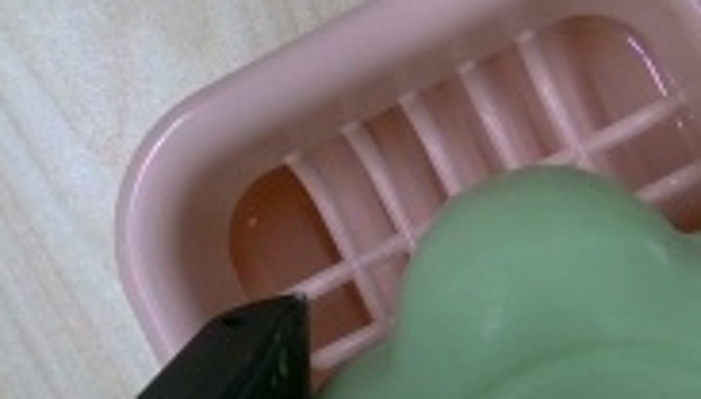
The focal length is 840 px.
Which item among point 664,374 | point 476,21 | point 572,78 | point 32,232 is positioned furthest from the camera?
point 32,232

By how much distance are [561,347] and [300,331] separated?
0.035 meters

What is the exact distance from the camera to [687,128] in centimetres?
11.5

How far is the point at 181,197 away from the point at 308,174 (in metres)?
0.029

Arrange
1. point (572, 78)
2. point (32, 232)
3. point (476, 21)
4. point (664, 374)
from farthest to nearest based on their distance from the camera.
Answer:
point (32, 232) → point (572, 78) → point (476, 21) → point (664, 374)

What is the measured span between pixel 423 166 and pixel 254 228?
0.028m

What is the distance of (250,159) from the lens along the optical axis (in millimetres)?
109

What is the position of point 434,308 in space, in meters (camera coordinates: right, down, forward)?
(0.007, 0.009, 0.070)

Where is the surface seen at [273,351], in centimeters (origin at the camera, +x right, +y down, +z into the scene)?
(-0.7, 1.5, 8.5)

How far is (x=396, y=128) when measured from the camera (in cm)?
13.2

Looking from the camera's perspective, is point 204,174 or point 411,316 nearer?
point 411,316

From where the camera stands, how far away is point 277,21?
0.460ft

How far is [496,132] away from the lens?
0.416 feet

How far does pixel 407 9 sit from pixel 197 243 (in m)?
0.039

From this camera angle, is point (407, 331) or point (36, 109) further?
point (36, 109)

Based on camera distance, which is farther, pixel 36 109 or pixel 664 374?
pixel 36 109

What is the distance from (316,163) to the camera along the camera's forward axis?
0.133m

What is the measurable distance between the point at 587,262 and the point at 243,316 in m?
0.044

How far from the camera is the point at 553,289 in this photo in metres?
0.066

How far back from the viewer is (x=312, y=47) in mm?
105

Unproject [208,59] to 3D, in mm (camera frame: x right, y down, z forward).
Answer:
(-22, -22, 143)

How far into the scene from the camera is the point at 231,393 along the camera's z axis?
76mm

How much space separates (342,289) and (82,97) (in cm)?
5.3
